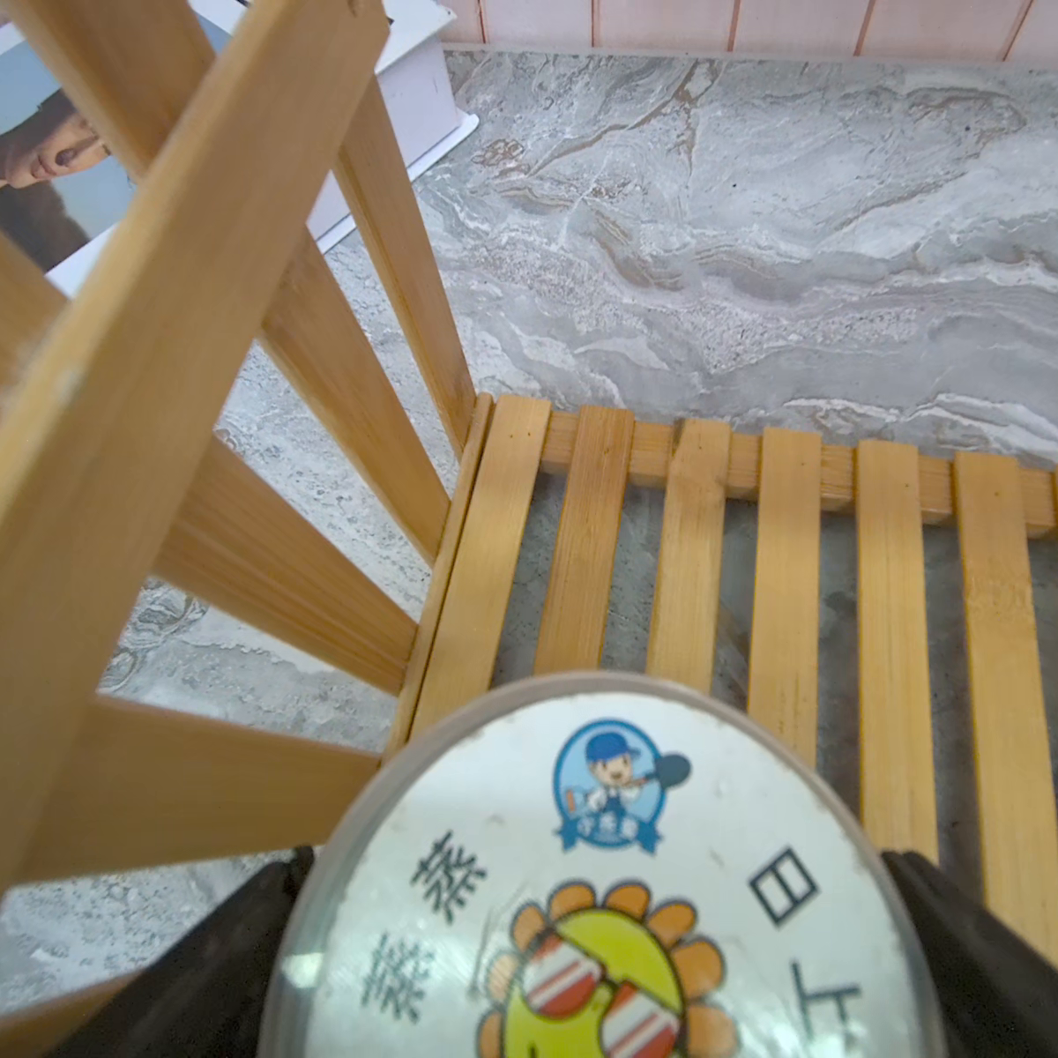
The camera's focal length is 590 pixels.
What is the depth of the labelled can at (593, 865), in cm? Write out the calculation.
Real size ≈ 7.1 cm
Edge pixels: (316, 865), (882, 865)
Size in pixels = 882 − 316 = 566 px
Distance = focal length × real size ÷ size in pixels = 590 × 7.1 ÷ 566 = 7.4 cm
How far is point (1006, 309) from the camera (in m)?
0.234
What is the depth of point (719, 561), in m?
0.183
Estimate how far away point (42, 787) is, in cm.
6.4
